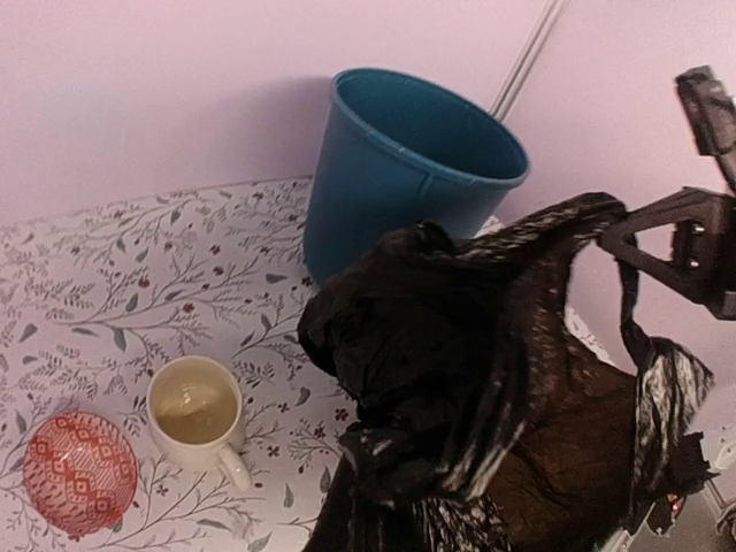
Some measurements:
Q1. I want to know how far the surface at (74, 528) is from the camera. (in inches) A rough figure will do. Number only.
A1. 9

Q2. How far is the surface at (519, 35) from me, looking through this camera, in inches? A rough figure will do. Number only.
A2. 26

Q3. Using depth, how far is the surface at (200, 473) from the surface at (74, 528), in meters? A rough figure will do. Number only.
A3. 0.15

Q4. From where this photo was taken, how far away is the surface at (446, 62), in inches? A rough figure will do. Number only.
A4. 26

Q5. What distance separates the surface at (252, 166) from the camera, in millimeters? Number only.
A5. 634

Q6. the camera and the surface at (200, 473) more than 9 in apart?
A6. Yes

